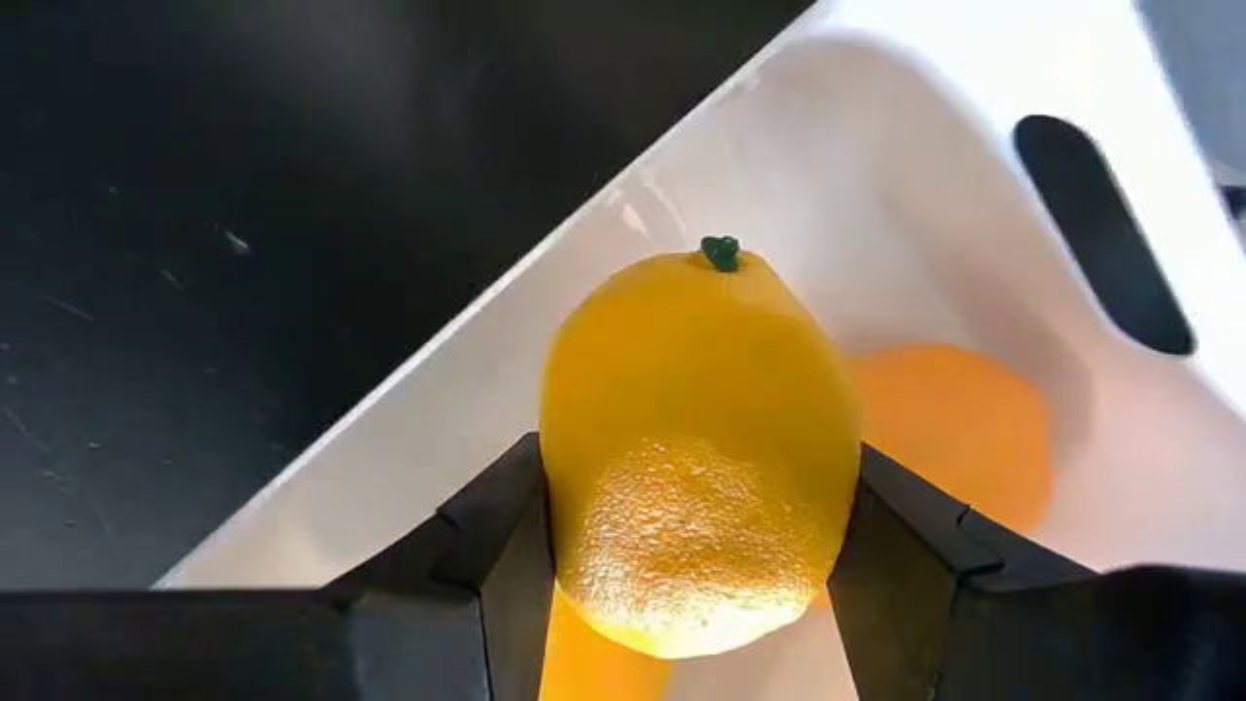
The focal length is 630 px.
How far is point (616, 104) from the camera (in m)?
0.151
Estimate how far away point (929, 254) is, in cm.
16.2
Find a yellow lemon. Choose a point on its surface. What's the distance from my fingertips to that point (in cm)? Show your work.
Where the fingertips would meet: pixel (685, 466), depth ≈ 11.0 cm
Yellow lemon: pixel (699, 452), depth ≈ 7.9 cm
Forward = object depth − fingertip depth = 7.9 − 11.0 = -3.1 cm
Right of the fingertips ≈ -0.1 cm
Down from the fingertips ≈ -0.7 cm
Total distance = √(forward² + right² + down²) = √((-3.1)² + (-0.1)² + (-0.7)²) = 3.2 cm
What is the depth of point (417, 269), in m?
0.154
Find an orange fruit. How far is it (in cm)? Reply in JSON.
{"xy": [954, 427], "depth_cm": 14.1}
